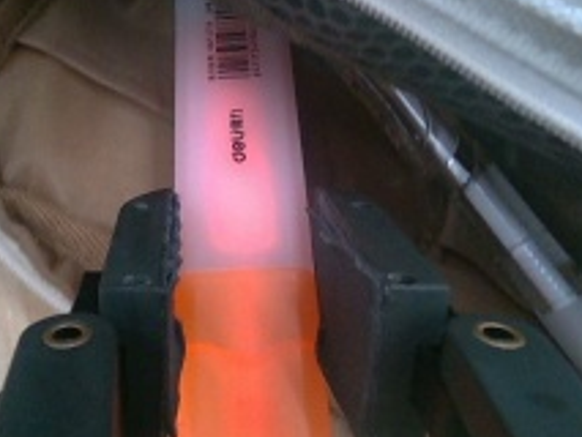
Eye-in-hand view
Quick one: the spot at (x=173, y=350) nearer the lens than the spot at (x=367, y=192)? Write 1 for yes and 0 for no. 1
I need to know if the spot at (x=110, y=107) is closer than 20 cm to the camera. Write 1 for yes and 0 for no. 1
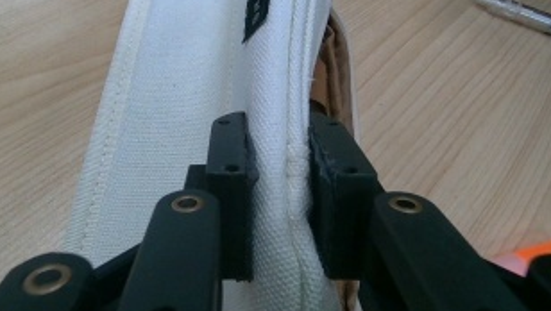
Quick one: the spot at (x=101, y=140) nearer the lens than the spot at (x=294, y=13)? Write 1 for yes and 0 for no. 0
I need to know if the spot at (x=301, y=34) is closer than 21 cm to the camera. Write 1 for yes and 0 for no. 1
